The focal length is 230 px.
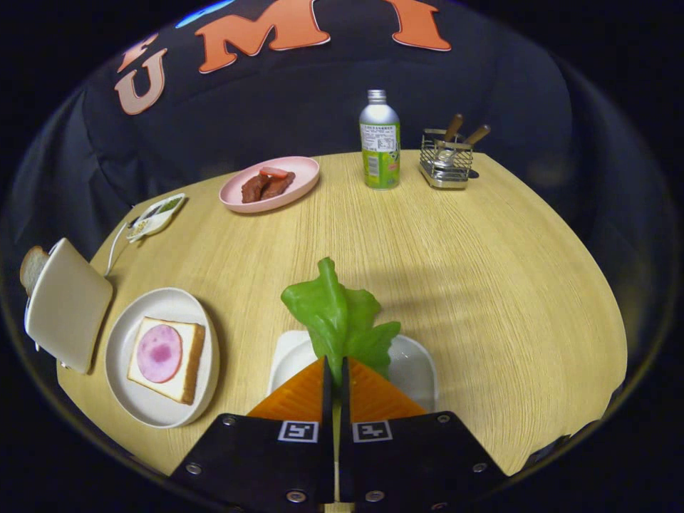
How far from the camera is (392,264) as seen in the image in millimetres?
274

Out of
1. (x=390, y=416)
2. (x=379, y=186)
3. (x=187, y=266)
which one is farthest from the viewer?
(x=379, y=186)

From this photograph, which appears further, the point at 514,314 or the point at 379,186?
the point at 379,186

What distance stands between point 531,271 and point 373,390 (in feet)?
0.913

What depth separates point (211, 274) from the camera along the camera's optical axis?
0.987 feet

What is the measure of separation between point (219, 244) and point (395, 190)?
0.317 meters

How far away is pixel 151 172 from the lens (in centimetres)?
67.6

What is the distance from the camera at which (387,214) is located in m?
0.347

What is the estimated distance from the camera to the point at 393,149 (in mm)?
326

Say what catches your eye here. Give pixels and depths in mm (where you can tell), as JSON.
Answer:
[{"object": "lettuce leaf", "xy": [342, 320]}, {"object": "table", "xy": [481, 271], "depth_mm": 247}, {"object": "white tray", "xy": [420, 367], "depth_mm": 164}, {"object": "round white plate", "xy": [121, 356]}]

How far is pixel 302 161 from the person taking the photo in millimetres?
485

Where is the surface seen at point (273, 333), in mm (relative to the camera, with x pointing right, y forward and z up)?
(-71, 224, -91)

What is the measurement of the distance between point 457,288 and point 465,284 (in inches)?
0.51

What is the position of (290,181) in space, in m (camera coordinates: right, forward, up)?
(-0.104, 0.445, 0.176)

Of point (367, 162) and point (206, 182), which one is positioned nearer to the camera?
point (367, 162)

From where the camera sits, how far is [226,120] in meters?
0.526

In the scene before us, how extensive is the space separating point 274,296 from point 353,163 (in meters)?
0.390

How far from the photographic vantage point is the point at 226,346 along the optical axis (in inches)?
8.43
